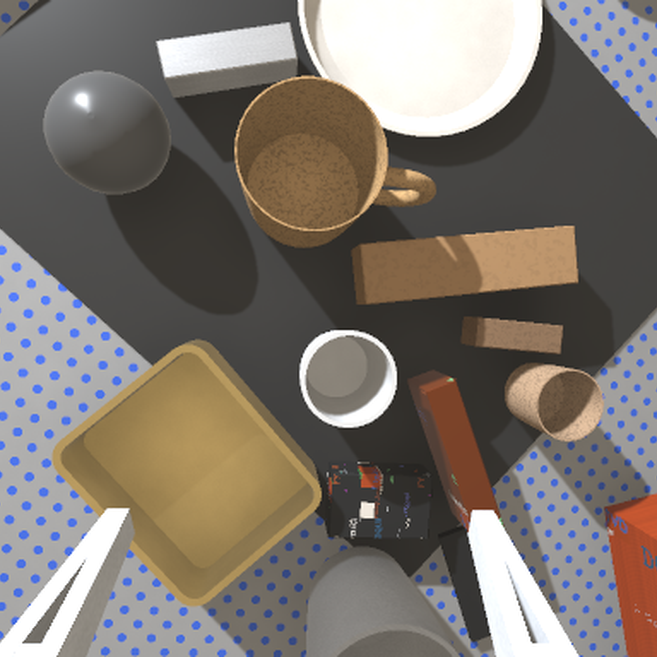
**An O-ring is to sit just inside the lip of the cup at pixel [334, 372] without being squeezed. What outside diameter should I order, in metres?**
Approximately 0.050 m

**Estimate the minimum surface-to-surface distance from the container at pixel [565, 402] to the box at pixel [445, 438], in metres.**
Approximately 0.042 m

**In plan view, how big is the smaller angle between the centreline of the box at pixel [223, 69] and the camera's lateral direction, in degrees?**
Approximately 12°

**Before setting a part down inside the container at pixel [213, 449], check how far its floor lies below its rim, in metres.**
Approximately 0.039 m

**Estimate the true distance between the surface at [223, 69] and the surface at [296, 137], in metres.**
Approximately 0.060 m

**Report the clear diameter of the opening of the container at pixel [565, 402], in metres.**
Approximately 0.044 m

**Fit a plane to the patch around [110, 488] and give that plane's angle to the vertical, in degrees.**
Approximately 1°

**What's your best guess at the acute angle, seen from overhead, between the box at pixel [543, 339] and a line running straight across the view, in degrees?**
Approximately 6°

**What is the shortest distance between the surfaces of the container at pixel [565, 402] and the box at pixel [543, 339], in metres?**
Approximately 0.008 m

